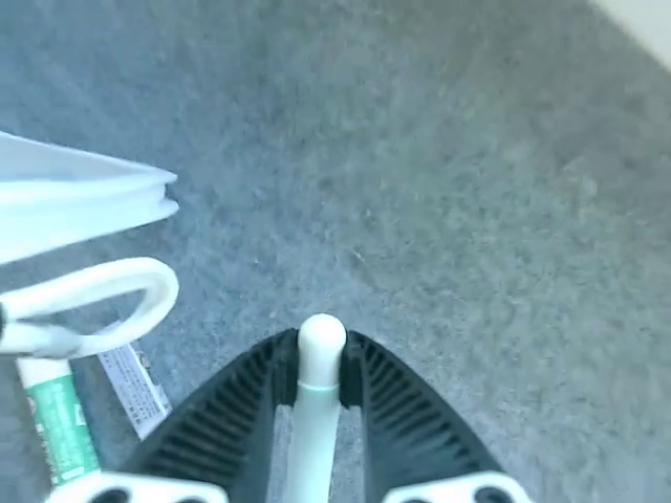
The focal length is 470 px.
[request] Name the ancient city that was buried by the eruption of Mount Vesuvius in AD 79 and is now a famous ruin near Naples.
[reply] The city was Pompeii.
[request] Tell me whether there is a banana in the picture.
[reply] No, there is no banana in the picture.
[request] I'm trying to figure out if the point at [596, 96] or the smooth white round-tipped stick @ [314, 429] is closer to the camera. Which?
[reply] Checking the point at [596, 96] against the smooth white round-tipped stick @ [314, 429], the one with less depth is the smooth white round-tipped stick @ [314, 429].
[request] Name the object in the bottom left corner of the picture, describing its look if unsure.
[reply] A green and white tube-like object
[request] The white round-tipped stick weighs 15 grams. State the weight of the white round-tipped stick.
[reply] The white round-tipped stick weighs 15 grams.
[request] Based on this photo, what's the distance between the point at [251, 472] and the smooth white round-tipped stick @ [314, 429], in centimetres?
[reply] Between the point at [251, 472] and the smooth white round-tipped stick @ [314, 429], the distance is 4.6 cm.
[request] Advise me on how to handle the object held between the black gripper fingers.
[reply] Keep a gentle, steady grip on its sides so that it doesn't slip or tilt.
